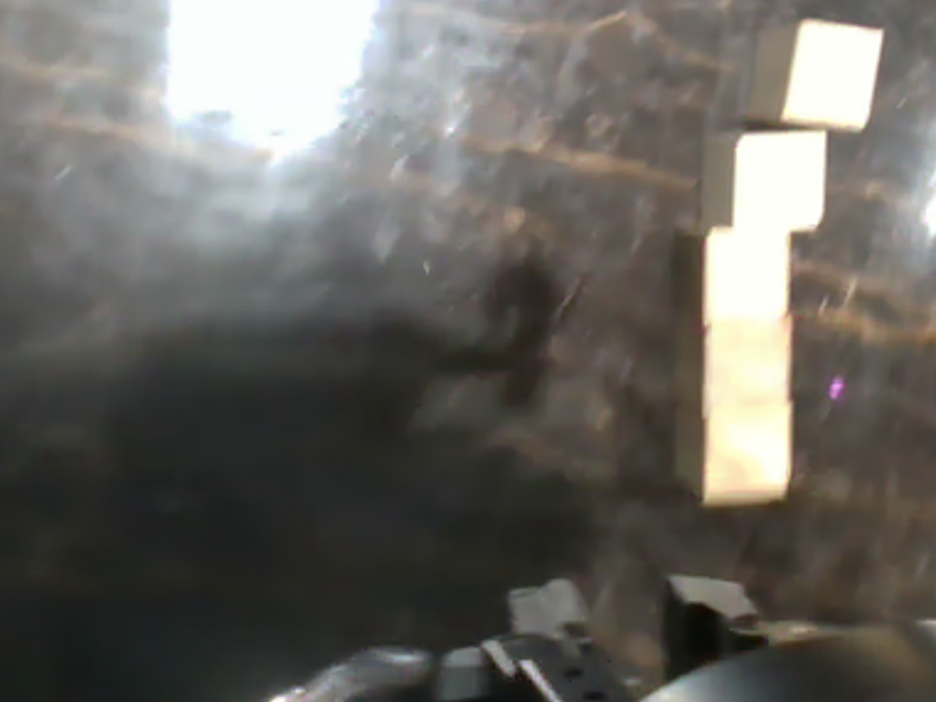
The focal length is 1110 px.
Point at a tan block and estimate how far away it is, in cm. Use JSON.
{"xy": [735, 353], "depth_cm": 37.7}
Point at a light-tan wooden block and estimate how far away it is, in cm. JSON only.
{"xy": [735, 439], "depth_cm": 38.2}
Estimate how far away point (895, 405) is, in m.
0.422
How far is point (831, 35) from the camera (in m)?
0.363
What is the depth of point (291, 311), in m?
0.379
